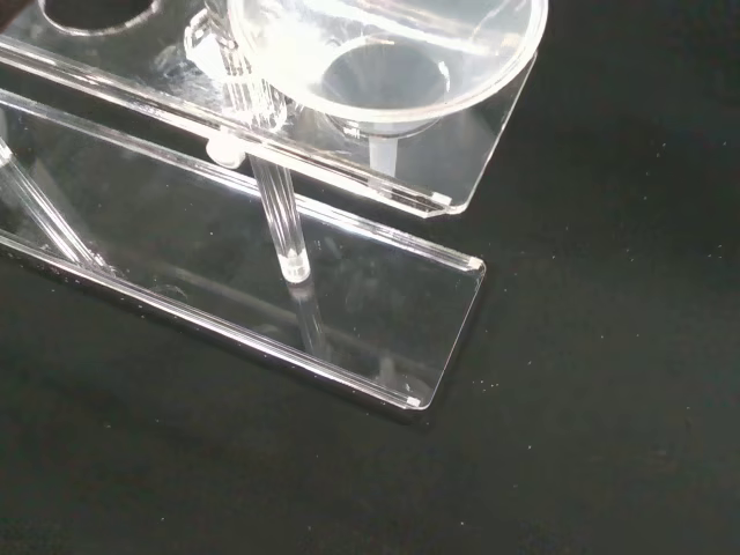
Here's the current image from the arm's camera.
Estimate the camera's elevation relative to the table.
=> 35.6 cm
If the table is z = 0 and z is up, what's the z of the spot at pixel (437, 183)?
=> 17.7 cm
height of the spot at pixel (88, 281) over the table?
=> 0.0 cm
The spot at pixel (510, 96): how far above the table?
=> 17.5 cm
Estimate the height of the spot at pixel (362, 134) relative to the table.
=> 17.7 cm
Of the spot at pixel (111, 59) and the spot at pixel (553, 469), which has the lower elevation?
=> the spot at pixel (553, 469)
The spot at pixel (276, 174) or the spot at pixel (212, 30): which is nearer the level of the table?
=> the spot at pixel (276, 174)
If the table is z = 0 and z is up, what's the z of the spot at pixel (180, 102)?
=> 17.9 cm
